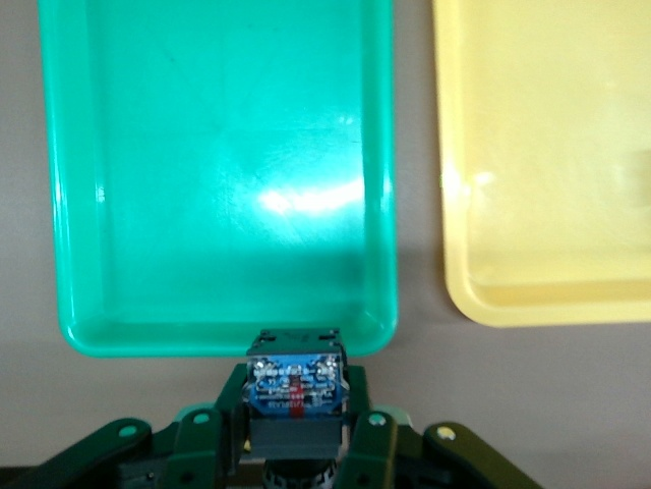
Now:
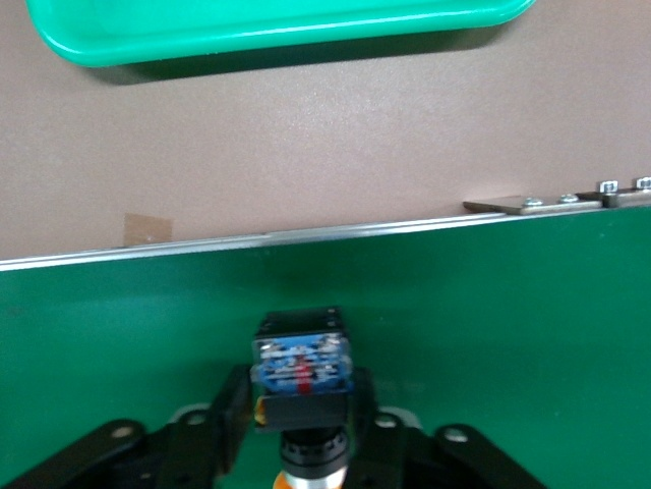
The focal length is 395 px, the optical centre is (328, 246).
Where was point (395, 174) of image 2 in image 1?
hidden
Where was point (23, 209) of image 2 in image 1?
[34, 428]
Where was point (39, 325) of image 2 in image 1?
out of view
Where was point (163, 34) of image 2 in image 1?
[145, 331]
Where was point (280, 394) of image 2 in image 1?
moved
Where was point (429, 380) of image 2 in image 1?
out of view
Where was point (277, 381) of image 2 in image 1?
moved
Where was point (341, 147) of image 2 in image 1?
hidden
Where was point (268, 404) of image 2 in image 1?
moved
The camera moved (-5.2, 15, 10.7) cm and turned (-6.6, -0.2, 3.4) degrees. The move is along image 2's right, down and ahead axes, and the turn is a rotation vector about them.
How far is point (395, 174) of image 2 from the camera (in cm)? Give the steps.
Match in image 1: hidden, so can't triangulate
Estimated depth ≈ 22.3 cm
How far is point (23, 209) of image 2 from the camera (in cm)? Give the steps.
Match in image 1: (34, 428)
Lens distortion: small
Without the rotation = (34, 428) rotated by (6.6, 0.2, -3.4) degrees = (59, 391)
Shift in y = 391 - 209 = 182 px
Pixels from centre = 391 - 246 = 145 px
Depth = (focal length · move down - pixels from centre · move ahead) / shift = (395 · 15 - 145 · 10.7) / 182 = (5925 - 1551.5) / 182 = 4373.5 / 182 = 24.0 cm
